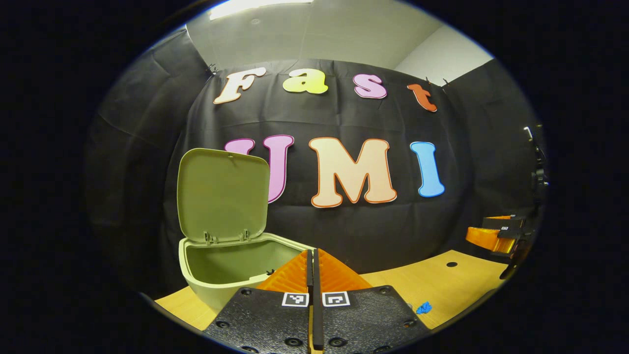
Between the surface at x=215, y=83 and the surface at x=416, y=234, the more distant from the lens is the surface at x=215, y=83.
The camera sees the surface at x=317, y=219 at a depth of 0.550 meters.
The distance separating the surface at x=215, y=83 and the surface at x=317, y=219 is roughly 0.984 meters.
